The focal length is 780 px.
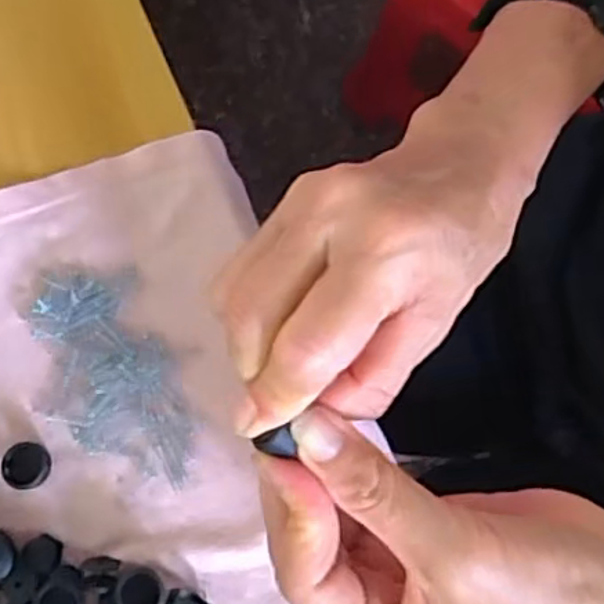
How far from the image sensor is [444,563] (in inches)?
9.29

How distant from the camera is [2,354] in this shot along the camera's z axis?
315 mm

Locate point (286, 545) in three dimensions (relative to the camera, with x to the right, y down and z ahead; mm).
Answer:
(-5, 74, 249)

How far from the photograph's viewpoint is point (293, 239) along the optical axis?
23.0 cm

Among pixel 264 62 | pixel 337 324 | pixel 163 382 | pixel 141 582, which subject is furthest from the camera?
pixel 264 62

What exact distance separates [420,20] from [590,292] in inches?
15.82

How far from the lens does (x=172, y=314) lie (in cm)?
32.3

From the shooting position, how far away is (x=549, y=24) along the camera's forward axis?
0.983ft

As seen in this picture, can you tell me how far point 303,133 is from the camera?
964 mm

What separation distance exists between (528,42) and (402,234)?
125mm

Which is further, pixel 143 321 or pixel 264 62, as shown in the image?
pixel 264 62

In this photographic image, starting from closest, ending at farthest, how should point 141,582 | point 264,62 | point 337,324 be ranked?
point 337,324, point 141,582, point 264,62

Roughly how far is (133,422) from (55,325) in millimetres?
50

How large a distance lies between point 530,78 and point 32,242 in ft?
0.692

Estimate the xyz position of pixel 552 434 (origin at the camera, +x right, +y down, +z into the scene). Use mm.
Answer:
(133, 69, 432)

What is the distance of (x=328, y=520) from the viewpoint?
0.245 meters

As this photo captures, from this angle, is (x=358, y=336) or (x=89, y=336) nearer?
(x=358, y=336)

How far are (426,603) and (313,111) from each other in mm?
787

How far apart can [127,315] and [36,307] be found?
3.7 centimetres

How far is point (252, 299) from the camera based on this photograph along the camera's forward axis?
0.230 metres

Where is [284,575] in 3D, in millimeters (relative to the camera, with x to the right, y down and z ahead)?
(-6, 83, 249)

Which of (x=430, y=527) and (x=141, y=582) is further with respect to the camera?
(x=141, y=582)

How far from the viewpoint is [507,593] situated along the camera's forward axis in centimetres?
23.6
